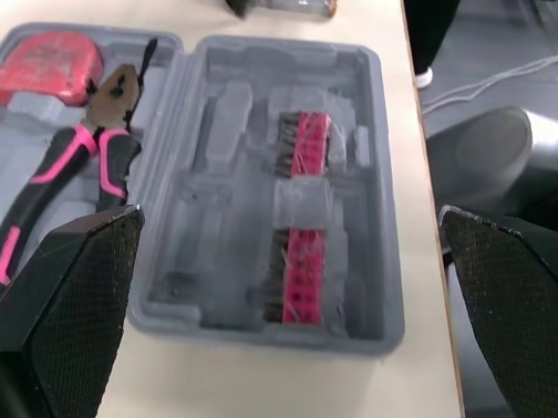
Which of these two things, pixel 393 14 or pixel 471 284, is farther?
pixel 393 14

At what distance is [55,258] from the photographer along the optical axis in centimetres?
6.7

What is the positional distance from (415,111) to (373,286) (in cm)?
13.1

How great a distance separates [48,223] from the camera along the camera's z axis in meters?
0.213

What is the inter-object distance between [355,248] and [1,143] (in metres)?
0.204

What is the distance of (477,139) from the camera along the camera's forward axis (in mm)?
377

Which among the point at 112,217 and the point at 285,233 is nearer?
the point at 112,217

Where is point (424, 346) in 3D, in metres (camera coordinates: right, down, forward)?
(0.065, 0.061, 0.203)

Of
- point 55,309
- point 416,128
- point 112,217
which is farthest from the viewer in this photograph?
point 416,128

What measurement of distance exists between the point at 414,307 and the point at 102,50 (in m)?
0.244

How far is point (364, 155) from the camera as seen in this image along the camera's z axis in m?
0.245

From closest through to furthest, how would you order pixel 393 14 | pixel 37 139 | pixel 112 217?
pixel 112 217 < pixel 37 139 < pixel 393 14

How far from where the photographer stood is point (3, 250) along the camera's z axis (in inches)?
7.90

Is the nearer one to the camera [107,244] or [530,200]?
[107,244]

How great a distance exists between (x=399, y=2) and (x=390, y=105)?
0.122m

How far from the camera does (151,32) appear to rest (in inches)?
11.08

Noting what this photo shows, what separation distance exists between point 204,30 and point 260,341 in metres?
0.229

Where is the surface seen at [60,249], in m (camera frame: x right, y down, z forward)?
(-0.035, 0.006, 0.069)

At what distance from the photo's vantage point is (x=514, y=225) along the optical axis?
8.4cm

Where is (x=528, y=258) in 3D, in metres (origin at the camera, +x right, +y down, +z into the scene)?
(0.042, 0.008, 0.076)

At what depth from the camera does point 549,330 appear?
7.1 cm

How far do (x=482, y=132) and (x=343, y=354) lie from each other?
27.2cm

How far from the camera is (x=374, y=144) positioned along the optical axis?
248 millimetres
